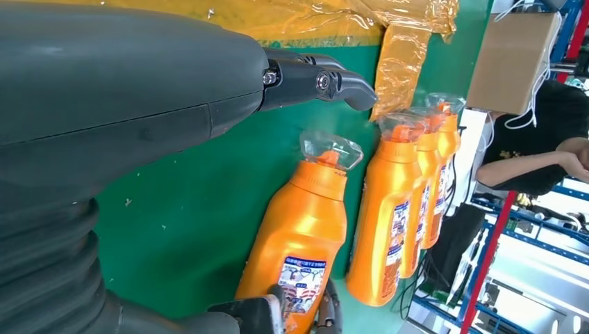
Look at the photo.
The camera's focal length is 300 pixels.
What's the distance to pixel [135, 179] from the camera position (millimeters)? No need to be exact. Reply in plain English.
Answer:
The depth of pixel [135, 179] is 195 mm.
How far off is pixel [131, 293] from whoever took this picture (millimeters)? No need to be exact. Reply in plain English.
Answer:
Seen from the camera, pixel [131, 293] lies at a depth of 216 mm.
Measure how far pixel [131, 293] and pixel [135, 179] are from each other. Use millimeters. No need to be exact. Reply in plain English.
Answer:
distance from pixel [131, 293] to pixel [135, 179] is roughly 87 mm
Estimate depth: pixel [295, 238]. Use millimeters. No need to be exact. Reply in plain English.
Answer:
Seen from the camera, pixel [295, 238] lies at a depth of 274 mm.
